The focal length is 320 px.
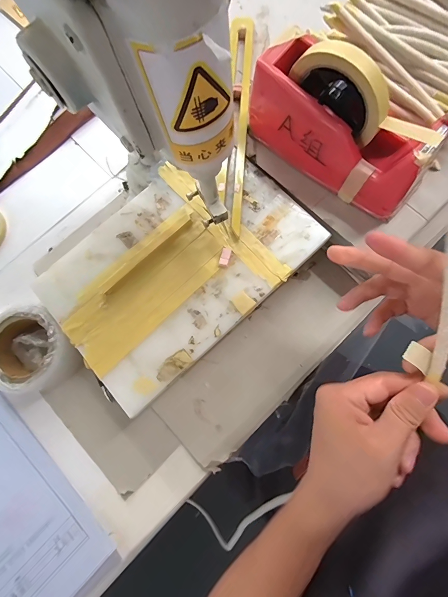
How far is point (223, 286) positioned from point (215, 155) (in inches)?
6.38

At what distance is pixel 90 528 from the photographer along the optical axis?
371mm

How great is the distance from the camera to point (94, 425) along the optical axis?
0.394 metres

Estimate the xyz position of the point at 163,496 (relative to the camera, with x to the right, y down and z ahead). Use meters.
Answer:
(-0.071, 0.231, 0.376)

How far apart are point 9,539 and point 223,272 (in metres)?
0.399

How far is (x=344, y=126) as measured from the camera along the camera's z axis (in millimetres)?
301

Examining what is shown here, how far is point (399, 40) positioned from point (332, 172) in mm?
149

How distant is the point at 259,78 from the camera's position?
0.319 m

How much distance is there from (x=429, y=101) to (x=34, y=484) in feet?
2.012

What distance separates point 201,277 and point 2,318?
9.63 inches

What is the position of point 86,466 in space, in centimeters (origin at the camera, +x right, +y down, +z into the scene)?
(-16.5, 20.1, 38.8)

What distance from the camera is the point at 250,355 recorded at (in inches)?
15.87

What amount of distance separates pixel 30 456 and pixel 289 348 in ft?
1.121

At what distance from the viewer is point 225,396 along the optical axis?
1.295ft

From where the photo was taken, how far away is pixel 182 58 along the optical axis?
0.150 meters

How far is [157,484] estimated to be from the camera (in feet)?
1.244

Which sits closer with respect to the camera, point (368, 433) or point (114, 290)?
point (368, 433)

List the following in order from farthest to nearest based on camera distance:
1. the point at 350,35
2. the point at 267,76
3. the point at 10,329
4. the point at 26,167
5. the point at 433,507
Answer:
the point at 26,167, the point at 10,329, the point at 350,35, the point at 267,76, the point at 433,507

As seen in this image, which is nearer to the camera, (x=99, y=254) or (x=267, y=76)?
(x=267, y=76)

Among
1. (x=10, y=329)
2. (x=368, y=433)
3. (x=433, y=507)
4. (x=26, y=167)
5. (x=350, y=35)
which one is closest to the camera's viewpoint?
(x=368, y=433)

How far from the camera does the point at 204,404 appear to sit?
393 millimetres

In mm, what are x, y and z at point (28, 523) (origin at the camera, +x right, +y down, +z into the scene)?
(-230, 266, 384)

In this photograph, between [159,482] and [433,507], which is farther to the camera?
[159,482]
